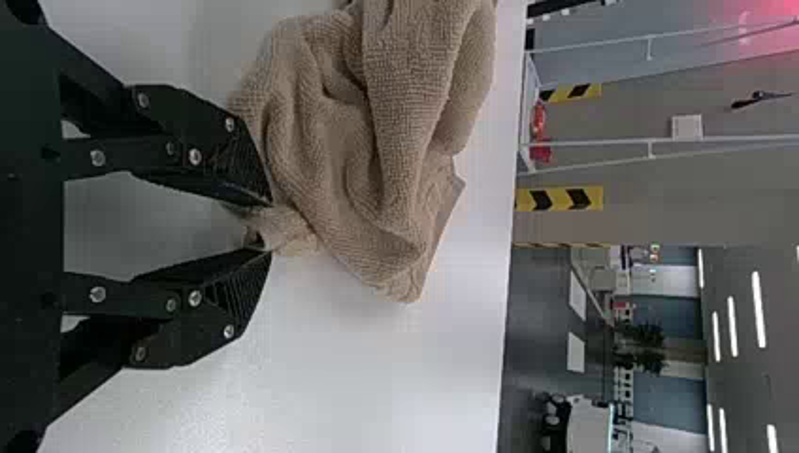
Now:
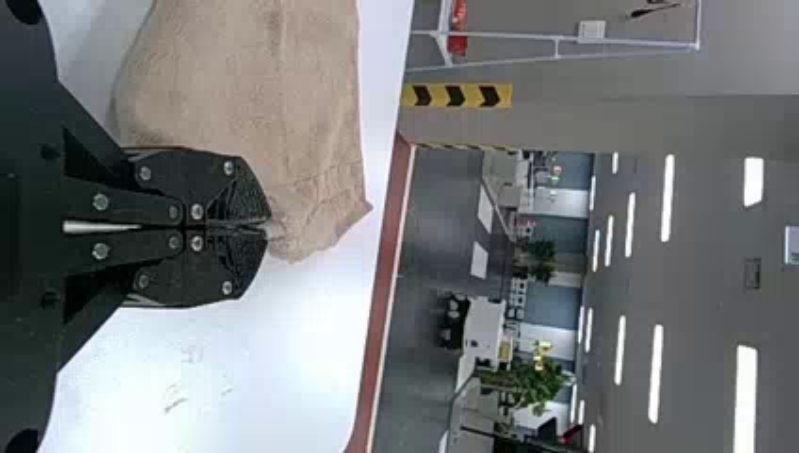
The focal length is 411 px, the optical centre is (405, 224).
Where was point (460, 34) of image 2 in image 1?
[542, 145]
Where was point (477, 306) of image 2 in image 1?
[580, 411]
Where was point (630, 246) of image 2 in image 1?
[763, 335]
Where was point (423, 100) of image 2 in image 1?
hidden
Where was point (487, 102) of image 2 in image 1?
[576, 205]
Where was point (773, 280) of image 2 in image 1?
out of view
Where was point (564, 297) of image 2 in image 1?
[682, 391]
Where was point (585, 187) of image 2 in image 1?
[690, 263]
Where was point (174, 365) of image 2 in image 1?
out of view
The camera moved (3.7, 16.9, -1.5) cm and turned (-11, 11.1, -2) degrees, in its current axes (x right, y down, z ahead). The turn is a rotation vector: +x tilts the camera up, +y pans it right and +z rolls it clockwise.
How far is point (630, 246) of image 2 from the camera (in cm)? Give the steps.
Match in image 1: (763, 335)
Lens distortion: small
Without the rotation = (763, 335) rotated by (11, -11.1, 2) degrees = (632, 254)
Parallax in y = 254 - 246 = 8 px, too small to triangulate
Depth by eye ≈ 787.5 cm
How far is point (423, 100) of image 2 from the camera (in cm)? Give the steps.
Match in image 1: hidden, so can't triangulate
Depth by eye ≈ 232.1 cm
